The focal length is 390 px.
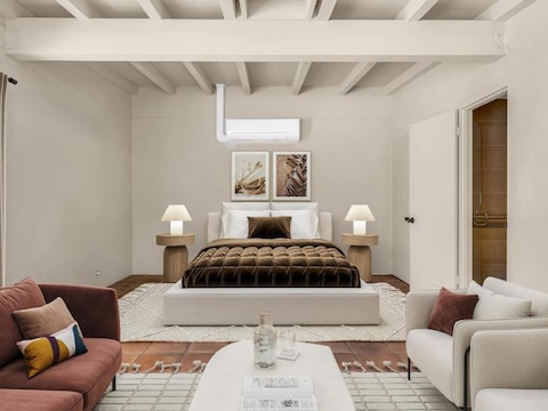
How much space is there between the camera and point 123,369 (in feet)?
9.10

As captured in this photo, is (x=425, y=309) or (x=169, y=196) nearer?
(x=425, y=309)

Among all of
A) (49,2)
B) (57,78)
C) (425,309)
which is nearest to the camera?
(425,309)

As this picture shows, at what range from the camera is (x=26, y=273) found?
3.57 meters

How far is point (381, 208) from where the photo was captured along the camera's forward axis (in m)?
6.09

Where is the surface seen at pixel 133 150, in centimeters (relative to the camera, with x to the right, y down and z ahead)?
(-216, -85, 602)

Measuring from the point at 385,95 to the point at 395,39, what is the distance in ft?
8.71

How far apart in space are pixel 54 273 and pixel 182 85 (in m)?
3.24

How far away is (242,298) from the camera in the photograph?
364 centimetres

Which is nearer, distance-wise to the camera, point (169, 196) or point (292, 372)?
point (292, 372)

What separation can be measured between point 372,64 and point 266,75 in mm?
1528

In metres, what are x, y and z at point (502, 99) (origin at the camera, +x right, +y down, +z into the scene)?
(2.72, -1.26, 4.69)

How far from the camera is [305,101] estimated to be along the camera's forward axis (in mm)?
6013

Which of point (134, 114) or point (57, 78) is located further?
point (134, 114)

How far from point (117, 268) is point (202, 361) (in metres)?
3.13

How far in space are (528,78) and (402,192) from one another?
266 centimetres

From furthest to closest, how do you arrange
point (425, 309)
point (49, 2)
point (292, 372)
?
point (49, 2) > point (425, 309) > point (292, 372)

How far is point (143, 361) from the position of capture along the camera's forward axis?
2.91 m

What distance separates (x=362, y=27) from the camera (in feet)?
11.3

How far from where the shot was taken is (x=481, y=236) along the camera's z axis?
4.80 metres

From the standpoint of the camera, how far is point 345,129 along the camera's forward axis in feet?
19.8

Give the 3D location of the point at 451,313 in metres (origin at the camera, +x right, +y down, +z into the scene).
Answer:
(1.06, 0.65, 2.36)

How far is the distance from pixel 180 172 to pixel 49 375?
14.5 feet
